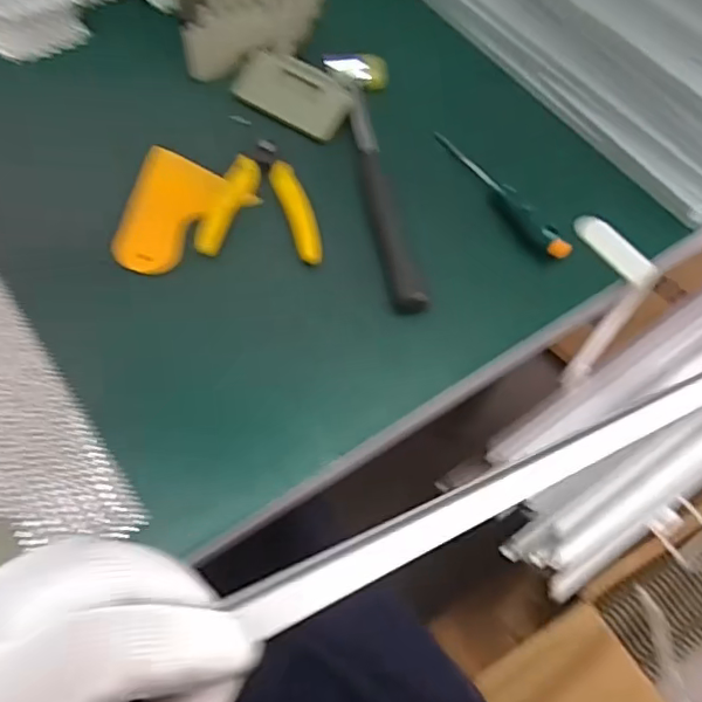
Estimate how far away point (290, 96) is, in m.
0.52
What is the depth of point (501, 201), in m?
0.48
